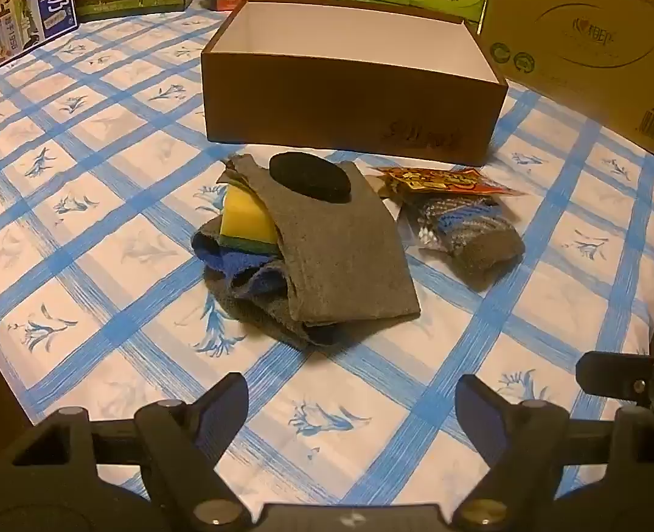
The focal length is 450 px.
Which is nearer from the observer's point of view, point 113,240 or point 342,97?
point 113,240

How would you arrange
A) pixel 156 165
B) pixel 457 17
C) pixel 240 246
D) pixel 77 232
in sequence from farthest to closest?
pixel 457 17, pixel 156 165, pixel 77 232, pixel 240 246

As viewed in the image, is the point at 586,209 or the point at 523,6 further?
the point at 523,6

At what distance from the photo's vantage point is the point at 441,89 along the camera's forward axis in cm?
45.6

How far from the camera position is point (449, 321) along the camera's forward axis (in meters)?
0.38

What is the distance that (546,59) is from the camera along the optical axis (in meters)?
0.65

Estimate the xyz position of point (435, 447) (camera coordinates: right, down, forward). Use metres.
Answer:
(0.078, 0.132, 0.306)

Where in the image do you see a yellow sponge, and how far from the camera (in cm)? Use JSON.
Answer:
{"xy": [247, 219], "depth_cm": 34.1}

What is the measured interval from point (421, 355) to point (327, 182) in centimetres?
16.7

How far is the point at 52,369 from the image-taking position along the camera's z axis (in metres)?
0.32

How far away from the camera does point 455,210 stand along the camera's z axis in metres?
0.41

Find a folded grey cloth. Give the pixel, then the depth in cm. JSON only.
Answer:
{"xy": [347, 255], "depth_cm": 35.4}

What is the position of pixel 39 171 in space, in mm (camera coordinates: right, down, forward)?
(-359, -117, 475)

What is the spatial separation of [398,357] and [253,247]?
0.469ft

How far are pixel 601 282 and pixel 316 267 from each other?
312mm

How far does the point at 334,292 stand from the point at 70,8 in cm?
94.5

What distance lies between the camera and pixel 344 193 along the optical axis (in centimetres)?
39.4

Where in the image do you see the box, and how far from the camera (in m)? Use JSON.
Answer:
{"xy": [353, 86], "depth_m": 0.462}

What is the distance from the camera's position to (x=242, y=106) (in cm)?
48.7

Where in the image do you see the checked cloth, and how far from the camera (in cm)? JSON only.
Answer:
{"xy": [80, 274], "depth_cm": 38.3}

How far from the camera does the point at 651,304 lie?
406 mm
